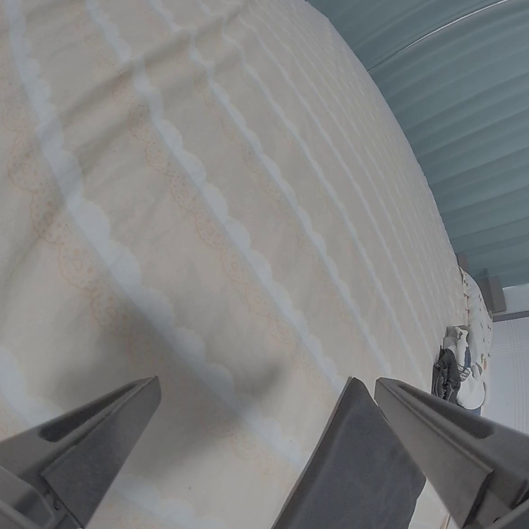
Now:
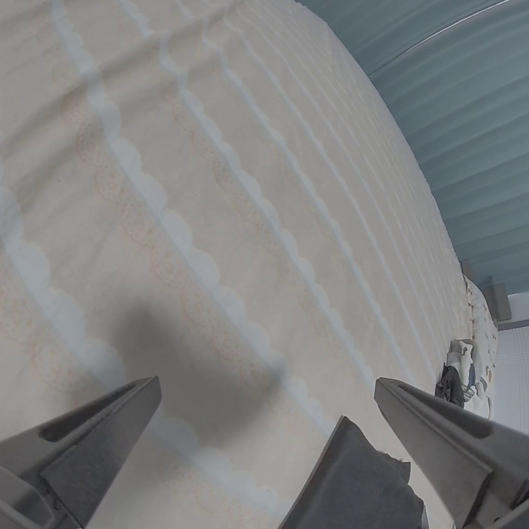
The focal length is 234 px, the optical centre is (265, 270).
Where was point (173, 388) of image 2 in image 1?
[215, 335]
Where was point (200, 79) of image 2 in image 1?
[224, 72]
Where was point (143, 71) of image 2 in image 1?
[176, 62]
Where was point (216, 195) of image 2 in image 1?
[245, 174]
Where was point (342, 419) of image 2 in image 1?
[351, 380]
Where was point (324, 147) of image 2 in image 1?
[330, 138]
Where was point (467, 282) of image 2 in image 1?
[462, 274]
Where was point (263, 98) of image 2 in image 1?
[277, 91]
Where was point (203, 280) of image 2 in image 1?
[237, 244]
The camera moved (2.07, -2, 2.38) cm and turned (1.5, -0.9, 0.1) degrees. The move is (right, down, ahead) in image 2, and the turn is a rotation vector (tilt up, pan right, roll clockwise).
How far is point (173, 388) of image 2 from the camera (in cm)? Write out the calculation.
Same point in image 1: (215, 335)
Lens distortion: too large to triangulate
Depth by eye ≈ 11.2 cm
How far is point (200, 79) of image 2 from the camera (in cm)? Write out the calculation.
Same point in image 1: (224, 72)
Lens distortion: too large to triangulate
Depth by eye ≈ 17.1 cm
